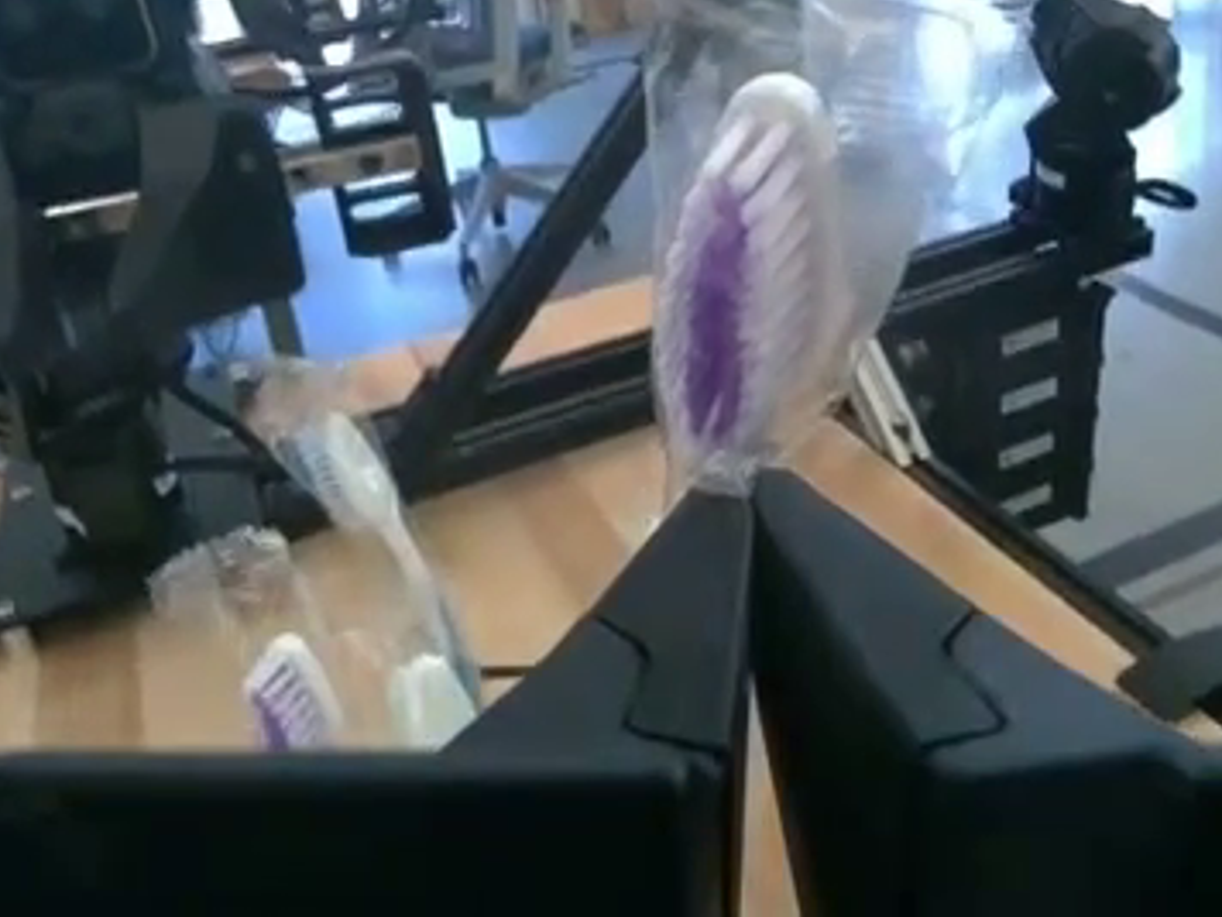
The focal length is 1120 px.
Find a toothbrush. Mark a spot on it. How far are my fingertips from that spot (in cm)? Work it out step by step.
Where the fingertips would meet: pixel (755, 503), depth ≈ 11.0 cm
Toothbrush: pixel (750, 300), depth ≈ 10.0 cm
Forward = object depth - fingertip depth = 10.0 - 11.0 = -1.0 cm
Right of the fingertips ≈ -0.1 cm
Down from the fingertips ≈ -2.0 cm
Distance = √(forward² + right² + down²) = √((-1.0)² + (-0.1)² + (-2.0)²) = 2.2 cm
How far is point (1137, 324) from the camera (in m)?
2.359
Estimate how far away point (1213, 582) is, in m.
1.641
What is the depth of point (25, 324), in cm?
25.1
